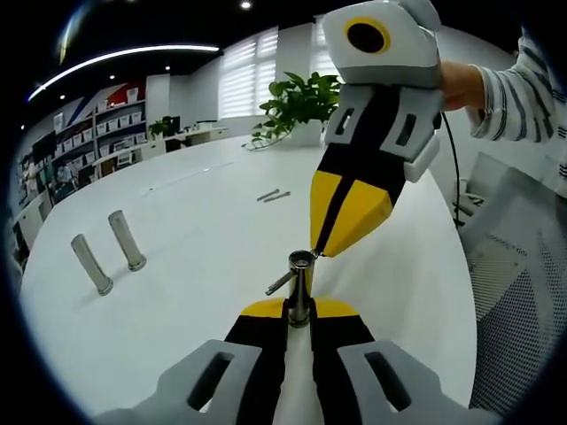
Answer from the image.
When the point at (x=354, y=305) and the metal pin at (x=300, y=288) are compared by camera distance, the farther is the point at (x=354, y=305).
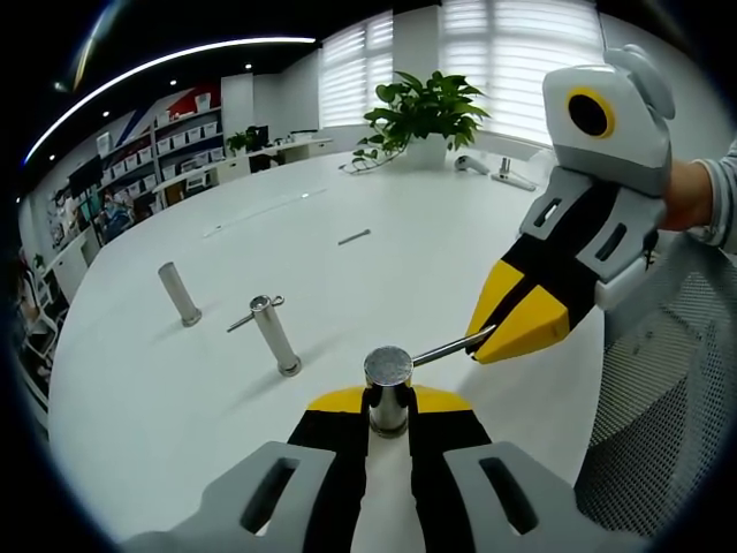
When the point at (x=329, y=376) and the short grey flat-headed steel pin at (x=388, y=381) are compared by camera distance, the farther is the point at (x=329, y=376).
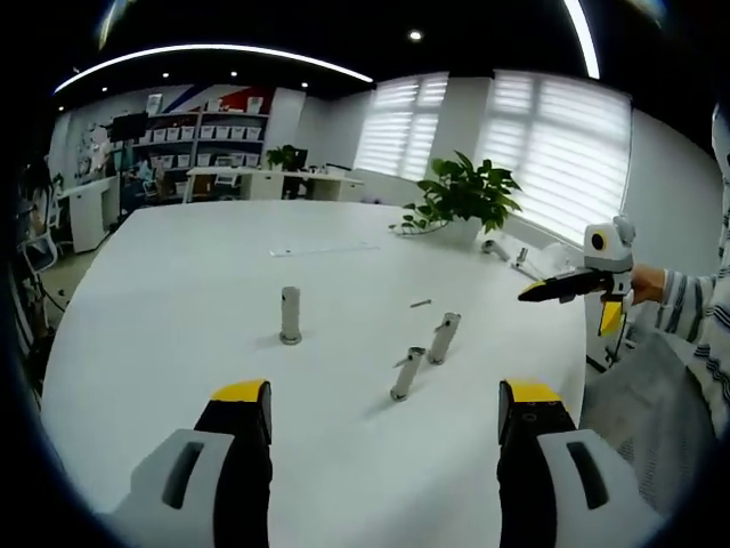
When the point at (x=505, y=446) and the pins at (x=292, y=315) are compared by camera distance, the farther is the pins at (x=292, y=315).
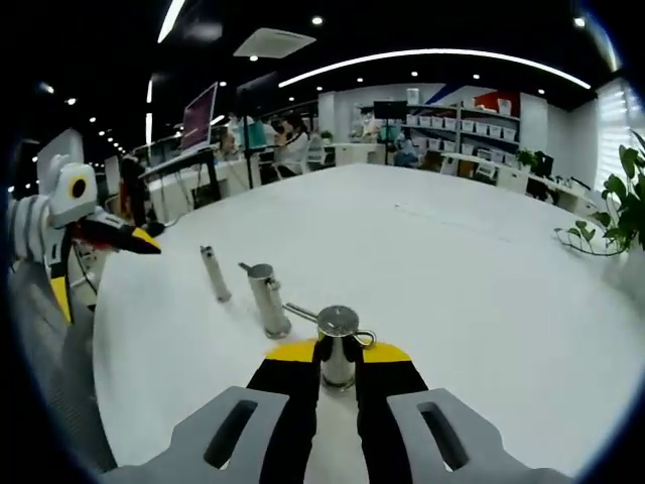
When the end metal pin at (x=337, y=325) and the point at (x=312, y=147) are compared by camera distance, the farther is the point at (x=312, y=147).
